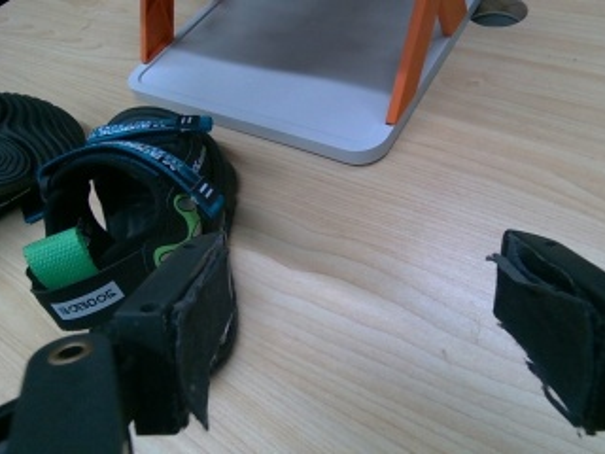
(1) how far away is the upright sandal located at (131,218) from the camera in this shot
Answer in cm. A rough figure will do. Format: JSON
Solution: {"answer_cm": 24}
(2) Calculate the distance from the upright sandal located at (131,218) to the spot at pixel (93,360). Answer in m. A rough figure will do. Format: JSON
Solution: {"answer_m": 0.19}
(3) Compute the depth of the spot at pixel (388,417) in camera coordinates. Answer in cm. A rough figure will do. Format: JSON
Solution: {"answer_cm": 19}
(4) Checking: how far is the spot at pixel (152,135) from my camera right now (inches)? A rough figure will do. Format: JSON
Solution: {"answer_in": 9}
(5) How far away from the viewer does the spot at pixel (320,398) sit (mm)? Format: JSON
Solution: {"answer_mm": 196}
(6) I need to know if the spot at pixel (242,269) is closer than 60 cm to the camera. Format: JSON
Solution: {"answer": true}
